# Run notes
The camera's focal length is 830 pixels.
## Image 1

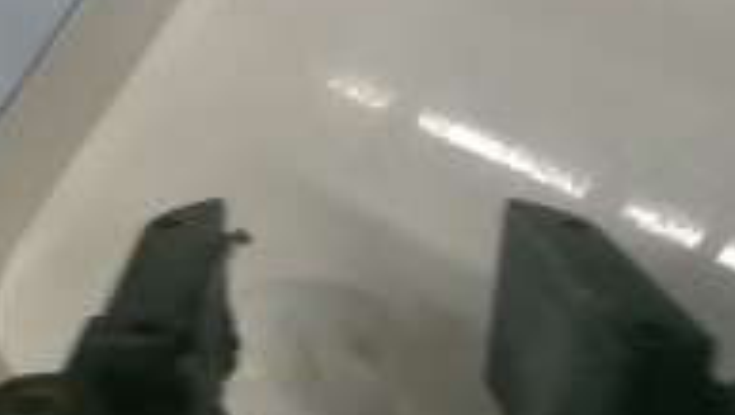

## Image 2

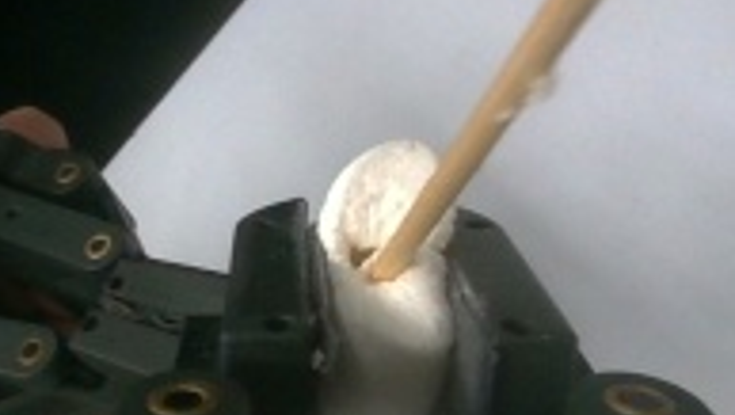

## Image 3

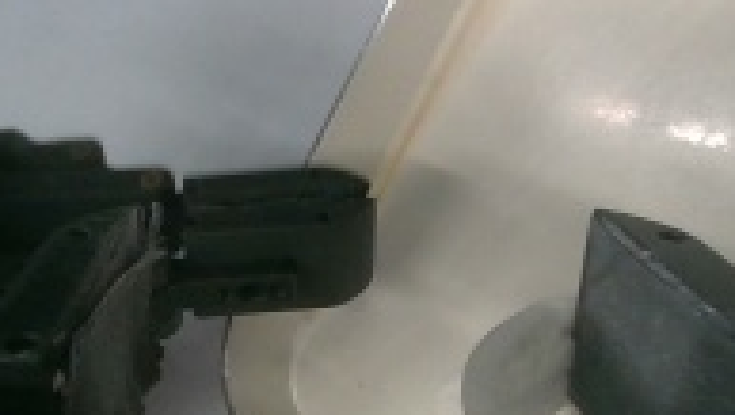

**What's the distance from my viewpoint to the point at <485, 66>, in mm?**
214

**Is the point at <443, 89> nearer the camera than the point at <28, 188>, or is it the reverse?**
point at <28, 188>

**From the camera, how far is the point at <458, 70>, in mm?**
218

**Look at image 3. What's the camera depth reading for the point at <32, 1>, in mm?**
401

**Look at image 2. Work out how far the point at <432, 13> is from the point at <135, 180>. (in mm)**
190

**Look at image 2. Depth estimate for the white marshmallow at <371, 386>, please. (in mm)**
90

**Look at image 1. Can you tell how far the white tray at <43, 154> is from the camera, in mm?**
167

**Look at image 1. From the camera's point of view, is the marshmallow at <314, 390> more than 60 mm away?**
Yes.

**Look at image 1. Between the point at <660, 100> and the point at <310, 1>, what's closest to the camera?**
point at <660, 100>

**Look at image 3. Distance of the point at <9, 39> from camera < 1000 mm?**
Yes.

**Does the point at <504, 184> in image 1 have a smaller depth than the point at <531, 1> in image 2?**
Yes.

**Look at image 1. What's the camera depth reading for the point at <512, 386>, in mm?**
99

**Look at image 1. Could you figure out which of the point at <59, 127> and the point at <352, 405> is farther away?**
point at <59, 127>

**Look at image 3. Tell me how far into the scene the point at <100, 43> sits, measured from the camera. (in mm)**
341

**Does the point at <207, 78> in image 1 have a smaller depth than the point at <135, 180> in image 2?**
Yes.

